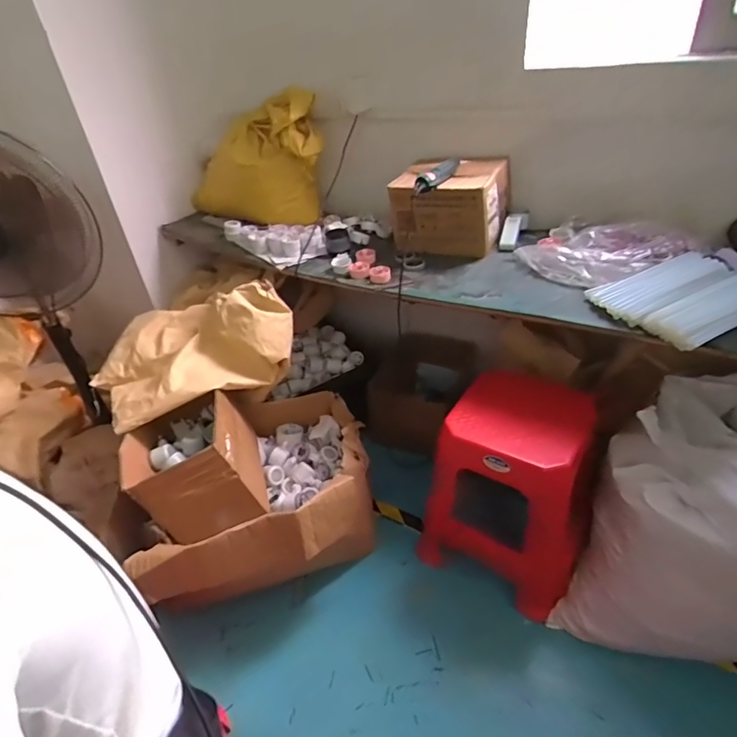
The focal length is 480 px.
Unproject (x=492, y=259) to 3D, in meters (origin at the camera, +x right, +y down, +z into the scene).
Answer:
(0.323, -0.284, 1.244)

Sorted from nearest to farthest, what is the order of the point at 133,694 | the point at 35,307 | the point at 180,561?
the point at 133,694
the point at 180,561
the point at 35,307

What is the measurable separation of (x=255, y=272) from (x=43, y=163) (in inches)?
23.31

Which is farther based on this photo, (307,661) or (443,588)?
(443,588)

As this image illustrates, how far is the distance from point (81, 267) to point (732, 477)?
1612 mm

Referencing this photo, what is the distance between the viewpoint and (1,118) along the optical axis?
1376mm

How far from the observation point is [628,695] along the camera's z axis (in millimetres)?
1061

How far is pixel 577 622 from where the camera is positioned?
1132 mm

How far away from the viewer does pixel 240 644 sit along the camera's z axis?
3.872 ft

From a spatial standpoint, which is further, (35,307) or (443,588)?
(35,307)

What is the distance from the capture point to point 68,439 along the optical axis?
1568 millimetres

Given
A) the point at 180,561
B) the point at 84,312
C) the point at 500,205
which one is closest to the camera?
the point at 180,561

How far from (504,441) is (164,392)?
2.717ft

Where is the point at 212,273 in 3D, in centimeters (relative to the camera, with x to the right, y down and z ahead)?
(-54.4, -33.3, 167.0)

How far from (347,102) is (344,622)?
168.9cm

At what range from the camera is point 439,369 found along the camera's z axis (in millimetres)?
1752

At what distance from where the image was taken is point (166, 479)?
1081mm

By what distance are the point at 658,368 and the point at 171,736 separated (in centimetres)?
113.3

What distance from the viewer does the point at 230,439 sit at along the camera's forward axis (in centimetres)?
115.4

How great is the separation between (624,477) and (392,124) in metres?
1.334

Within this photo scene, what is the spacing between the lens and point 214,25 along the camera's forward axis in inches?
67.08

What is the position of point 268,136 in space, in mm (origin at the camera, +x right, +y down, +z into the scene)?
(-287, -666, 1372)

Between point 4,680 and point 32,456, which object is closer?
point 4,680
